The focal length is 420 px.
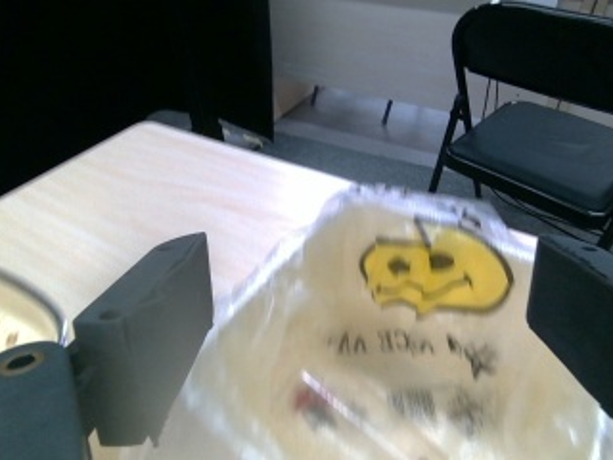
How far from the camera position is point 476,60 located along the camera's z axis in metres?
0.92

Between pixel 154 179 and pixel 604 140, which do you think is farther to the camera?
pixel 604 140

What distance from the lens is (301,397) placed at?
31.3 centimetres

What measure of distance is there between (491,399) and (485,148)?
0.88 m

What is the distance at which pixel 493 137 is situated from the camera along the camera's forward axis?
1.08m

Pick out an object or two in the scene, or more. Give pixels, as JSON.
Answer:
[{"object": "clear plastic bag", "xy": [407, 317]}]

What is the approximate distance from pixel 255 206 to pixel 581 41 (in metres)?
0.69

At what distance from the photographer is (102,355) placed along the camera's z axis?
0.07m

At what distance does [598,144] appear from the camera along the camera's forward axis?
3.407 ft

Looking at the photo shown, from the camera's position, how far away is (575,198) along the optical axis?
88.0cm

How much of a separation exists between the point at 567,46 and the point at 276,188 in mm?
654

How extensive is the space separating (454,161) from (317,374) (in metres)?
0.86

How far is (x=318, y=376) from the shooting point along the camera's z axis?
0.32m

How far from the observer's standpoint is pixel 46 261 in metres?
0.46

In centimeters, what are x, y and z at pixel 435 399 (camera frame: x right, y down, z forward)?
(9.8, 12.8, 30.7)

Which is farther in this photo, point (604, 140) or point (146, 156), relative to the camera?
point (604, 140)

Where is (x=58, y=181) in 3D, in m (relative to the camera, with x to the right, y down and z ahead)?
(-0.329, -0.065, 0.574)

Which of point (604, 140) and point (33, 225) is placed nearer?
point (33, 225)
